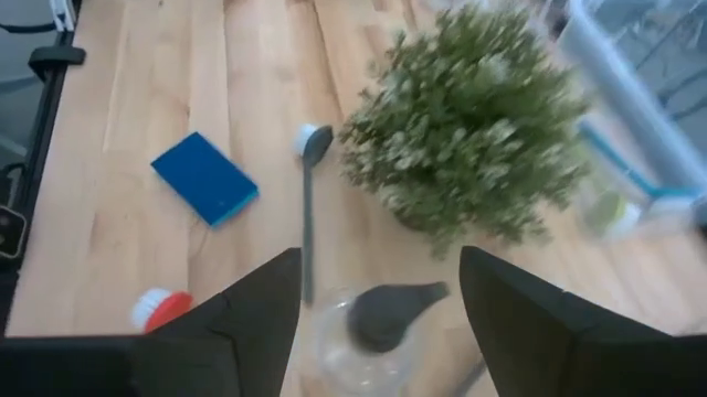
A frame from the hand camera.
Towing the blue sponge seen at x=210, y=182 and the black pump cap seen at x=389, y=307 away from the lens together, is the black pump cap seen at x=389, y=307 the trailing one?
Yes
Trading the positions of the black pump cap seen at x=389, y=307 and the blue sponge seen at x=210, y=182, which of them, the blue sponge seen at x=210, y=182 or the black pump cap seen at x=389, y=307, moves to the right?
The blue sponge
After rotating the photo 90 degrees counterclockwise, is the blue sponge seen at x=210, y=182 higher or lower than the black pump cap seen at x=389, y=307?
Lower
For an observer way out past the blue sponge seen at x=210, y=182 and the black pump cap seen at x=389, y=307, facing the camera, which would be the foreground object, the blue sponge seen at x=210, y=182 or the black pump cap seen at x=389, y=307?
The blue sponge
